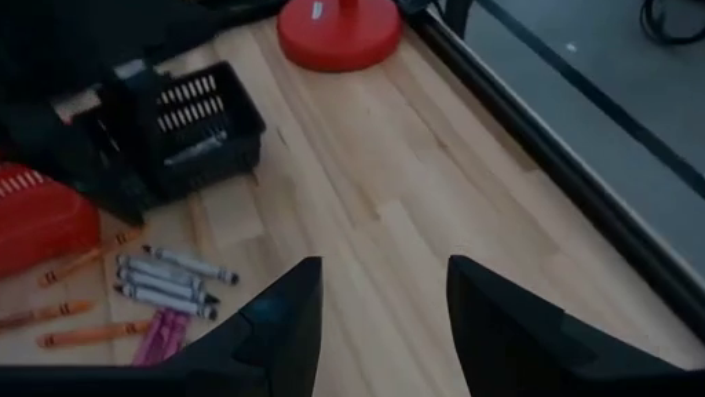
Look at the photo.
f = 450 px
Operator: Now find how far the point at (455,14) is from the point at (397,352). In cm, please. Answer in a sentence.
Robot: In the real scene, the point at (397,352) and the point at (455,14) are separated by 43.8 cm, point to point.
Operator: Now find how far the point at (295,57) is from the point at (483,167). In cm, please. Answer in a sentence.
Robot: In the real scene, the point at (483,167) and the point at (295,57) are separated by 24.8 cm, point to point.
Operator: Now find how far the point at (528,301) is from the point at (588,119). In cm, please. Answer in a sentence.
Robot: In the real scene, the point at (588,119) and the point at (528,301) are separated by 180.2 cm, point to point.
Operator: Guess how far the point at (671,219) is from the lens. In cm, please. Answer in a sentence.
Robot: The point at (671,219) has a depth from the camera of 138.3 cm.
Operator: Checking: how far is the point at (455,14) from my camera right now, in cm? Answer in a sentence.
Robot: Looking through the camera, the point at (455,14) is about 57.2 cm away.
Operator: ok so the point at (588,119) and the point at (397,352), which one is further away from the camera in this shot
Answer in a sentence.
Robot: Depth comparison of the point at (588,119) and the point at (397,352): the farther is the point at (588,119).
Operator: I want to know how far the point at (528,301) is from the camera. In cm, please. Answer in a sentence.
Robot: The estimated depth of the point at (528,301) from the camera is 8.1 cm.
